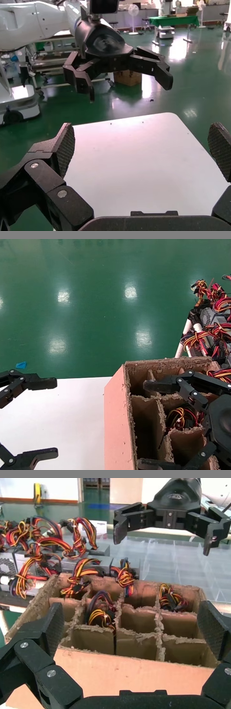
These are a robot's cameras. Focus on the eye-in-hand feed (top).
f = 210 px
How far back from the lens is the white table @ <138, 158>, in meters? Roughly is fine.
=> ~0.80 m.
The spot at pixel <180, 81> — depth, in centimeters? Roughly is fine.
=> ~302 cm.
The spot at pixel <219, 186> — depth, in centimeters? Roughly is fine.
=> ~65 cm.
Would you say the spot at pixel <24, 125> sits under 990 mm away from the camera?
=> No.
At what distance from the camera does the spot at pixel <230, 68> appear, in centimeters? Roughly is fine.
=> ~331 cm.
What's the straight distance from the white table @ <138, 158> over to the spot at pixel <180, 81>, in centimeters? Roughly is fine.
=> ~247 cm.
